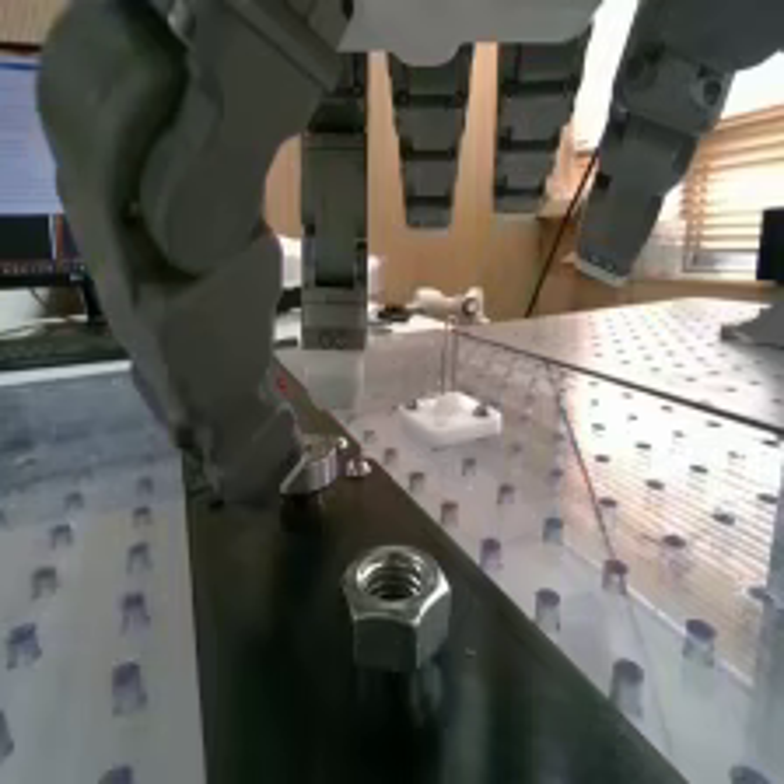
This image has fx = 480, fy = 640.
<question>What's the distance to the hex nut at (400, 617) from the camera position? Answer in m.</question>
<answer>0.081 m</answer>
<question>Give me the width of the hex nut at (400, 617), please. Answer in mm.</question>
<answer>18 mm</answer>
